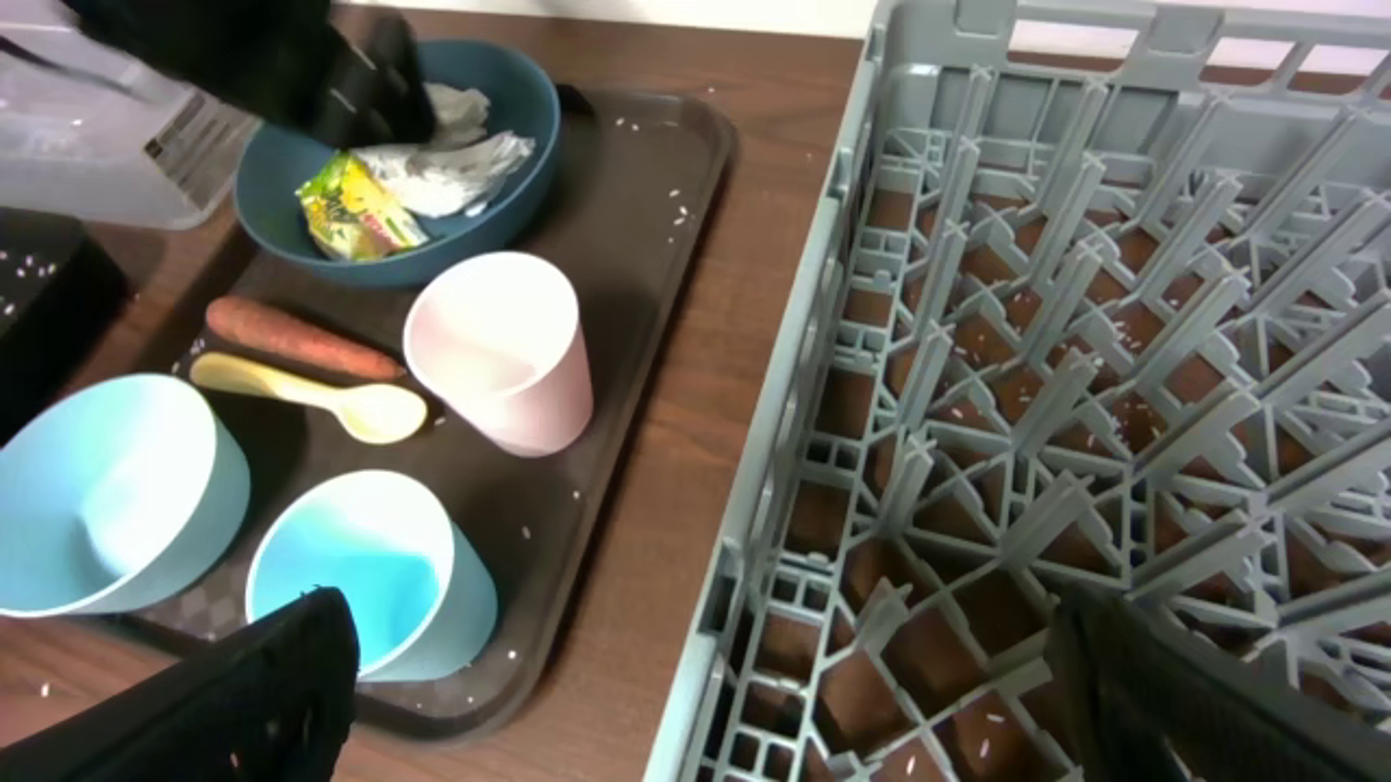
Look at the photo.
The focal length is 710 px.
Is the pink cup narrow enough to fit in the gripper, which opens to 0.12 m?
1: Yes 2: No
1
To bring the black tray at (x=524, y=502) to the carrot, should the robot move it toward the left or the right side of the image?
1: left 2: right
1
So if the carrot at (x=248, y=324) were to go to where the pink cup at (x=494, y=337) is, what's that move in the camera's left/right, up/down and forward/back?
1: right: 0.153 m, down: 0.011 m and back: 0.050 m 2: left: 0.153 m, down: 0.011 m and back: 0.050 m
1
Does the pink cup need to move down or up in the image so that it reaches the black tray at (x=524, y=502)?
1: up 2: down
2
